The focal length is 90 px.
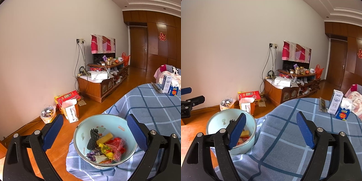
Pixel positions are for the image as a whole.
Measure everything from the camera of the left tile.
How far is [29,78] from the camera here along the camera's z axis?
2.948ft

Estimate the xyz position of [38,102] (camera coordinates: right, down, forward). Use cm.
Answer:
(-74.9, 16.4, 106.3)

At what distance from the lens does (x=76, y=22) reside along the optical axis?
1.158m

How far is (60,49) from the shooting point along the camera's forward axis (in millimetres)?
1143

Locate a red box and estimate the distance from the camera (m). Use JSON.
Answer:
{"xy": [66, 97], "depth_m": 1.199}

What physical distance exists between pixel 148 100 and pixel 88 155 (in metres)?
0.397

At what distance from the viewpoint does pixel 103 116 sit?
35.2 centimetres

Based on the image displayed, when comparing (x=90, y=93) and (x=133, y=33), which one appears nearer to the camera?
(x=90, y=93)

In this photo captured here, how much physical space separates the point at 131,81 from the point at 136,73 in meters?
1.089

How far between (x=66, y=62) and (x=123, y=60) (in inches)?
56.50

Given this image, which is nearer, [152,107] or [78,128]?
[78,128]

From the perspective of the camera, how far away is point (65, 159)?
2.048ft

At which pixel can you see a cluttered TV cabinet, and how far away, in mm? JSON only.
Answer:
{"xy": [100, 85], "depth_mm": 1276}

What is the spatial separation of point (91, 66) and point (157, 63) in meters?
2.779

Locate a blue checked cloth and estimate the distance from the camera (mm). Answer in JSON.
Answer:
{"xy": [157, 111], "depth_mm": 303}

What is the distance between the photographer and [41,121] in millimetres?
1066

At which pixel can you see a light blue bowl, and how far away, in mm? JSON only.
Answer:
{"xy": [80, 129], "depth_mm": 310}

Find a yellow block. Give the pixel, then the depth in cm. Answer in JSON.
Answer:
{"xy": [104, 138], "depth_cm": 36.1}

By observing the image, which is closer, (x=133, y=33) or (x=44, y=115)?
(x=44, y=115)

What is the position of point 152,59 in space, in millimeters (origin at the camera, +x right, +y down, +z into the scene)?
(2438, -1246, 2562)

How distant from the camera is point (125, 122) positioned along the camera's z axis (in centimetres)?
30.7

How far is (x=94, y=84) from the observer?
1320 millimetres
